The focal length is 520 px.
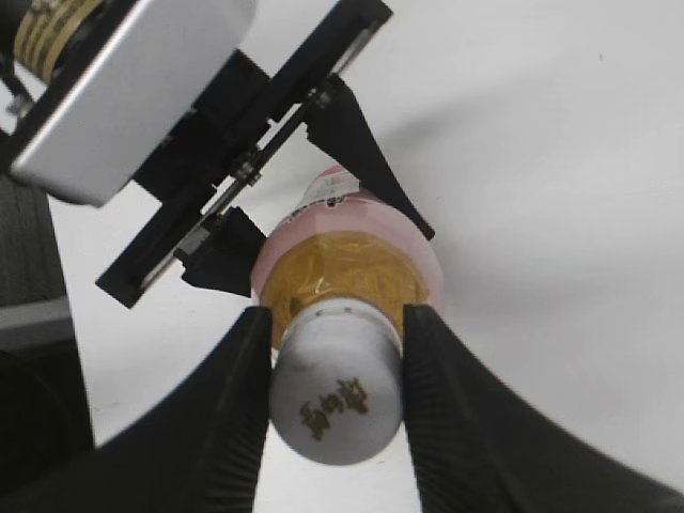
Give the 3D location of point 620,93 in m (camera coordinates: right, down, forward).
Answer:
(0.186, -0.097, 0.356)

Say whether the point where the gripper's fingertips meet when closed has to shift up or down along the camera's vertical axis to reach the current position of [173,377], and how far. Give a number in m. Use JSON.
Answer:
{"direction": "down", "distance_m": 0.063}

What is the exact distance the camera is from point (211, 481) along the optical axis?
0.07 meters

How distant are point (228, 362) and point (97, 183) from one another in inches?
2.56

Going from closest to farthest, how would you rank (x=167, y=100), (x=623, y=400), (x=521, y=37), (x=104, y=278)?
(x=167, y=100) < (x=104, y=278) < (x=623, y=400) < (x=521, y=37)

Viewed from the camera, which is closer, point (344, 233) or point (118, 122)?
point (118, 122)

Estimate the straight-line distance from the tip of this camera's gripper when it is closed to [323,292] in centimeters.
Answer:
1.9

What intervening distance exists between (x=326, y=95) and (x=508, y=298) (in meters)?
0.19

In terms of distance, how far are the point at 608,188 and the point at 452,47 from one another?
0.475 feet

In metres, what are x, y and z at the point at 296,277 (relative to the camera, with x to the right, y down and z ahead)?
(-0.013, 0.011, 0.143)

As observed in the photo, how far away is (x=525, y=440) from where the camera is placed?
70 millimetres

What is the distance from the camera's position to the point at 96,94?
0.395 feet

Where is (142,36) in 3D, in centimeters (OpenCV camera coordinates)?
(-4.6, -4.6, 12.1)

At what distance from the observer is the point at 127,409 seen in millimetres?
326

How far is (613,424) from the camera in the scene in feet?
0.99

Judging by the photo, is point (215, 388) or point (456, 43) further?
point (456, 43)

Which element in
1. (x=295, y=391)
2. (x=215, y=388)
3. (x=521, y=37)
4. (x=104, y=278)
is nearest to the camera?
(x=215, y=388)

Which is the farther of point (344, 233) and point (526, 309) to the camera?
point (526, 309)

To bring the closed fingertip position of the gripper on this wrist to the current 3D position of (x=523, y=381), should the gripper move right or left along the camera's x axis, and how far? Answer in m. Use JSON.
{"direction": "right", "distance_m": 0.107}

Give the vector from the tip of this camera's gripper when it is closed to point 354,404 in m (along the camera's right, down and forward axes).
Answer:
(0.003, 0.009, -0.013)

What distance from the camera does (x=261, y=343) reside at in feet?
0.33

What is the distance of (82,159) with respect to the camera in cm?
12.4

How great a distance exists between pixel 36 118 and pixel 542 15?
14.12 inches

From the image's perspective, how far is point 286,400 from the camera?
0.356ft

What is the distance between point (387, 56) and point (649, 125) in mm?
182

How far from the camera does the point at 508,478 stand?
6.1 cm

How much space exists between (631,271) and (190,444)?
12.69 inches
